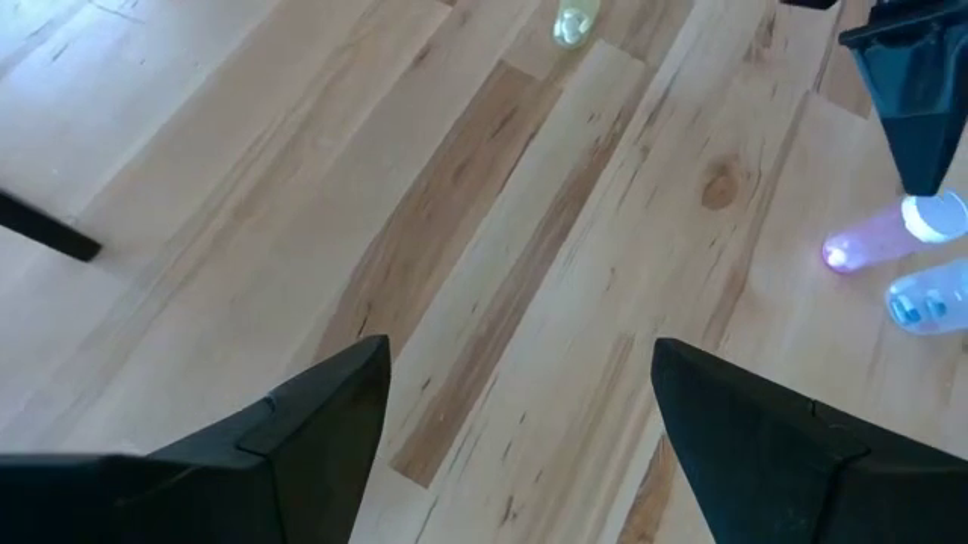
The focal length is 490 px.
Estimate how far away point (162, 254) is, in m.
0.246
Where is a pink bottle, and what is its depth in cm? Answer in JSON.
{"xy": [918, 224], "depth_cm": 22.2}
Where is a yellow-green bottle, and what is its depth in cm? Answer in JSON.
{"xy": [563, 32], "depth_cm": 30.2}
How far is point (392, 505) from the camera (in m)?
0.223
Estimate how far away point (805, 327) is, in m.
0.266
